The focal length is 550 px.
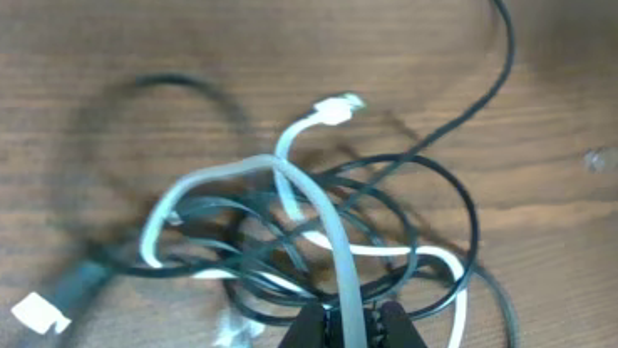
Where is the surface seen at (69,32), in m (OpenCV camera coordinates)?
(-0.126, -0.075, 0.293)

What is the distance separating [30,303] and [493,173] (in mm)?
276

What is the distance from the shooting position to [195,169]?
0.30m

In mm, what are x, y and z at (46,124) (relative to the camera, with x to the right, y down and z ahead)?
(-132, -25, 283)

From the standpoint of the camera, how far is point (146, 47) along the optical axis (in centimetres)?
30.3

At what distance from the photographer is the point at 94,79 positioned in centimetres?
29.3

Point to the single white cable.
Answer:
(285, 146)

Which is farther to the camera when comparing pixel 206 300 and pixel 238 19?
pixel 238 19

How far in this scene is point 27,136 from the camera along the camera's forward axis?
280mm

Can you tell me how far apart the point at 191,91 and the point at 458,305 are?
0.20 m

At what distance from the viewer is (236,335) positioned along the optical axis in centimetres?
29.5

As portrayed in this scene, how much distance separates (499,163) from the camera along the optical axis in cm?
36.1

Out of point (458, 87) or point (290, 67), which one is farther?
point (458, 87)

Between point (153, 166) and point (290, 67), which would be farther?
point (290, 67)

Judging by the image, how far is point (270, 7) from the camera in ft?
1.08

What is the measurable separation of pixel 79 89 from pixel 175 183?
6.9cm

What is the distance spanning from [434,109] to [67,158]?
0.715ft

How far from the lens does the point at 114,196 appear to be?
288mm
